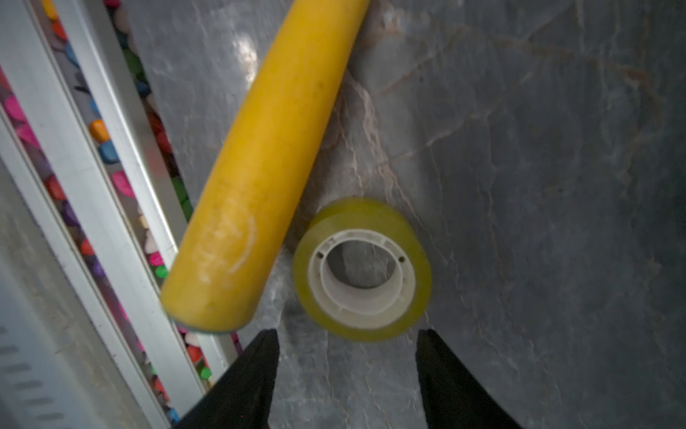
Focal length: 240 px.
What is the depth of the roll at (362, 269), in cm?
8.0
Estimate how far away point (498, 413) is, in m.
0.059
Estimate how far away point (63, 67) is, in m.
0.086
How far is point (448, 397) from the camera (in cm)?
6.9
